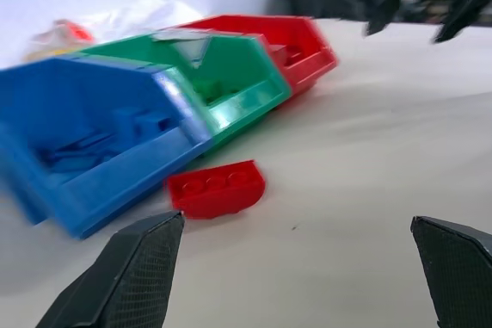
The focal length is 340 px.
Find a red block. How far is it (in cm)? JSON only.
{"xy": [207, 194], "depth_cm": 21.1}
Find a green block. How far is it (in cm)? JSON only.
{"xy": [234, 84], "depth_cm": 34.8}
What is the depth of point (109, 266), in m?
0.07
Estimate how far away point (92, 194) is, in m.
0.19
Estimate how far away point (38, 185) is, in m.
0.19
